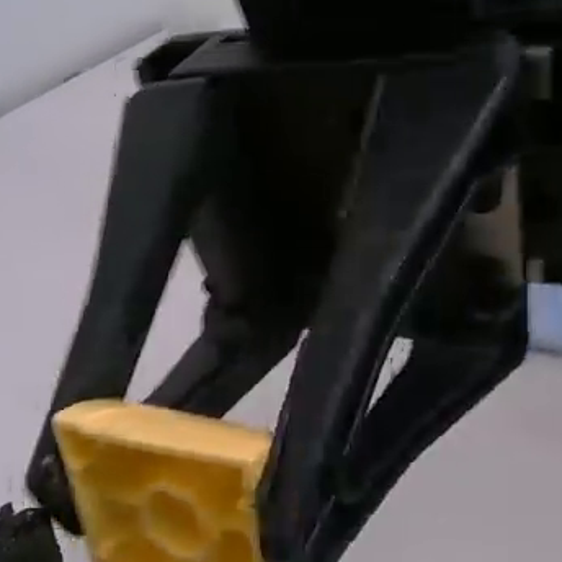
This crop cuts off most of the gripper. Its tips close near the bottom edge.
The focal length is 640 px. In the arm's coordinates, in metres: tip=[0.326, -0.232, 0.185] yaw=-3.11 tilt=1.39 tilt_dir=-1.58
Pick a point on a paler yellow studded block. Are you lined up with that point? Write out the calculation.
Paler yellow studded block: pixel (164, 481)
Spot straight below the gripper: (368, 543)
Offset right in the picture ≈ -0.030 m
Offset up in the picture ≈ 0.000 m
Picture right, in the arm's axes = (cos(yaw), sin(yaw)) = (cos(-3.11), sin(-3.11)) = (-1.000, -0.032)
Picture up, in the arm's axes = (-sin(yaw), cos(yaw)) = (0.032, -1.000)
Move = offset right · picture right + offset up · picture up = -0.030 · (-1.000, -0.032) + 0.000 · (0.032, -1.000) = (0.030, 0.001) m
Target = tip + move = (0.326, -0.232) + (0.030, 0.001) = (0.356, -0.231) m
Distance to move = √(0.030² + 0.001²) = 0.030 m
Lined up (within 0.02 m)? 0.030 ≥ 0.02, so no
